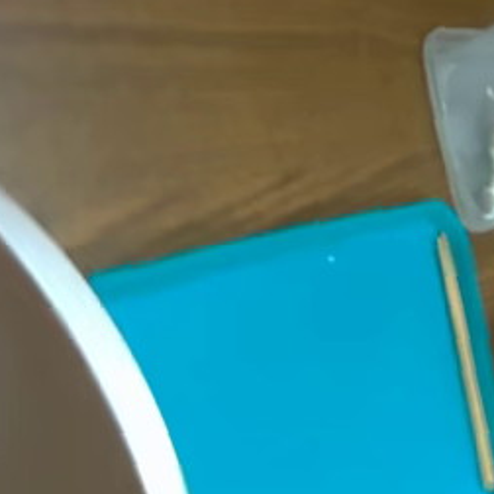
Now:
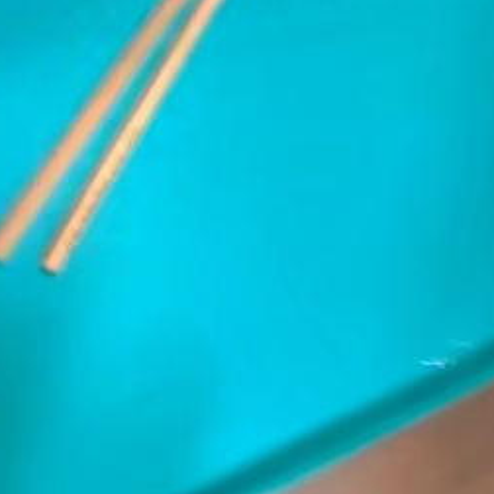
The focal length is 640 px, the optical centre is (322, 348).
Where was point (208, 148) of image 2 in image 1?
[312, 441]
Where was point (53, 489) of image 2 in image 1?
out of view
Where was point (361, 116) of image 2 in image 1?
[384, 405]
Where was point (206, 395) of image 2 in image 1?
out of view
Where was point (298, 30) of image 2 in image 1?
[355, 354]
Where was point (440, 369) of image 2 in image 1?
out of view
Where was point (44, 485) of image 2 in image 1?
out of view
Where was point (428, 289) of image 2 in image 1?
out of view
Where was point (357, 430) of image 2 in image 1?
out of view
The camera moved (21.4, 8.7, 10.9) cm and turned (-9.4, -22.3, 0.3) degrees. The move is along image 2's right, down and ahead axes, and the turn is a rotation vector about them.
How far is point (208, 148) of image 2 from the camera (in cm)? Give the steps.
Match in image 1: (312, 441)
Lens distortion: small
With the camera's turn undone = (312, 441) rotated by (9.4, 22.3, -0.3) degrees = (572, 336)
Disparity in x = 572 - 208 = 364 px
Pixels from centre = 572 - 322 = 250 px
Depth = (focal length × move right - pixels from centre × move ahead) / disparity = (640 × 21.4 - 250 × 10.9) / 364 = (13696 - 2725) / 364 = 10971 / 364 = 30.1 cm
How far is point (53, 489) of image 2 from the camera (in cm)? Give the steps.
Match in image 1: out of view, so can't triangulate
Depth ≈ 27.8 cm
